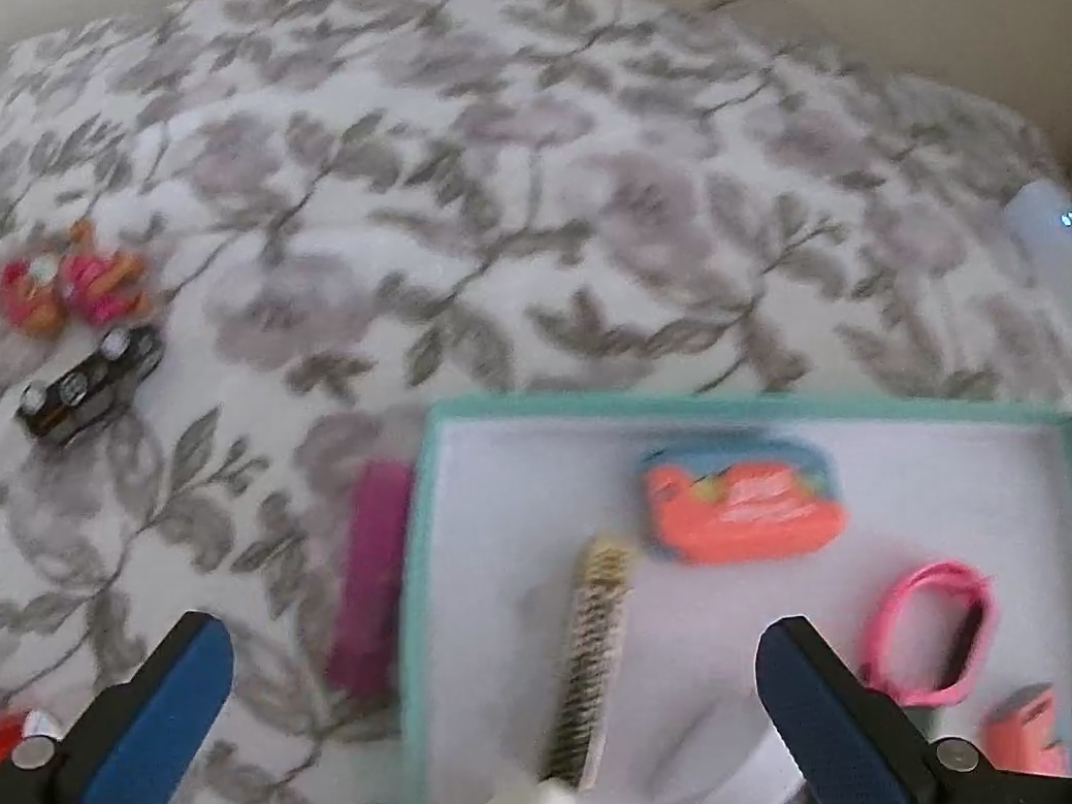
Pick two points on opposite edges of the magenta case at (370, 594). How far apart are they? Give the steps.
Real size ≈ 8.1 cm
Opposite edges: (355, 695), (390, 461)
Size in pixels = √((390 - 355)² + (695 - 461)²) = 237 px
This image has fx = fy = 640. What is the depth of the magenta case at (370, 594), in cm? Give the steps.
Depth = focal length · real size / size in pixels = 640 · 8.1 / 237 = 21.9 cm
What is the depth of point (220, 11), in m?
0.359
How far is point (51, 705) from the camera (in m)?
0.190
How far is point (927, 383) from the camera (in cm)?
23.6
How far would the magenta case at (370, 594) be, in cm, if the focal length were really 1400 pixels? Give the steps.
Depth = focal length · real size / size in pixels = 1400 · 8.1 / 237 = 47.8 cm
